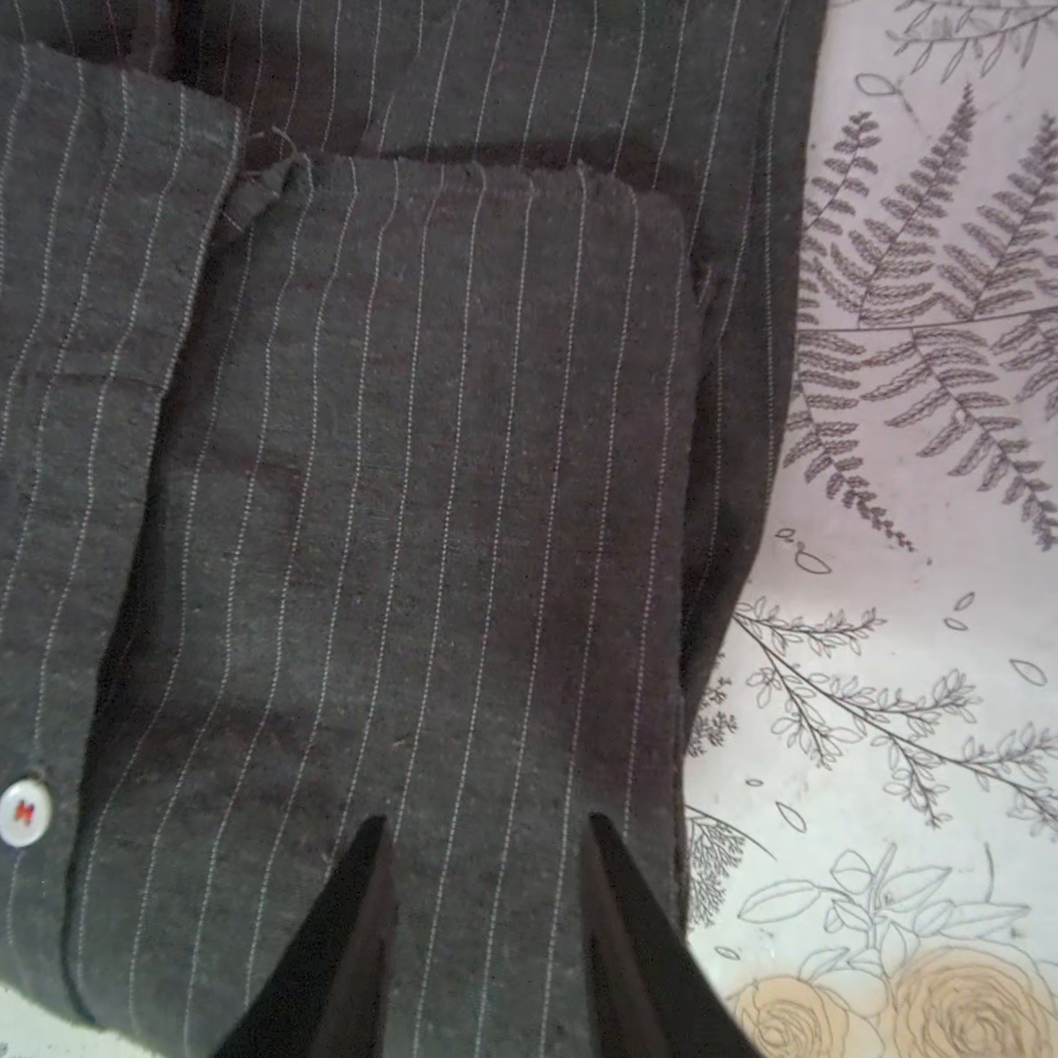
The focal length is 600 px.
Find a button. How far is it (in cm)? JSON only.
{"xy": [23, 809], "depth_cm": 12.3}
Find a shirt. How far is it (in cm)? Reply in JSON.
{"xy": [223, 383], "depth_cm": 13.2}
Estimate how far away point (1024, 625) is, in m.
0.139
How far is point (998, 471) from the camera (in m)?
0.140
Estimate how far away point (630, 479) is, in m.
0.130
